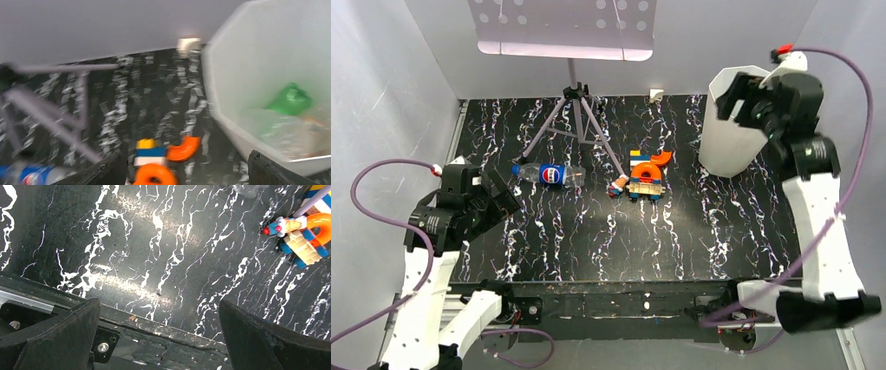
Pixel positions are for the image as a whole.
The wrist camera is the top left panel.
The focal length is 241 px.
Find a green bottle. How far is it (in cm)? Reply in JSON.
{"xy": [290, 99], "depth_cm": 42.6}
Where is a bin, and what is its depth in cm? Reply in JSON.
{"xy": [262, 49], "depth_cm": 36.4}
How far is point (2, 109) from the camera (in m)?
0.751
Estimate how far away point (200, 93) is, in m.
0.605
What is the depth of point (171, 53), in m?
0.675
